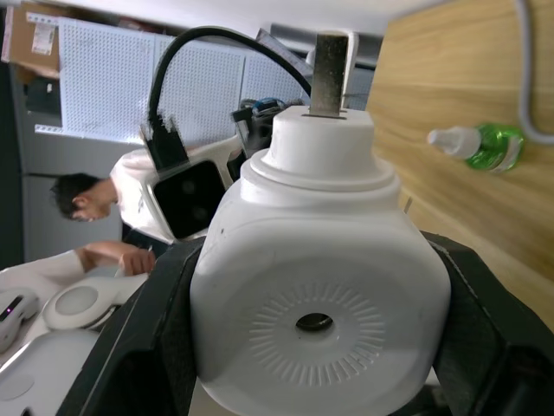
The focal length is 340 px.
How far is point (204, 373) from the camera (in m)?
0.077
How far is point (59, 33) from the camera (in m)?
1.279
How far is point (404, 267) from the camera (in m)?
0.067
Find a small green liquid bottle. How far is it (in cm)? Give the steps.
Location: (491, 147)
Endpoints: (427, 138), (521, 152)
Span in the image = sqrt((521 - 427)^2 + (152 - 138)^2) = 95 px
True span ≈ 8.4 cm
Depth = focal length * true span / span in the image = 340 * 8.4 / 95 = 30.1 cm
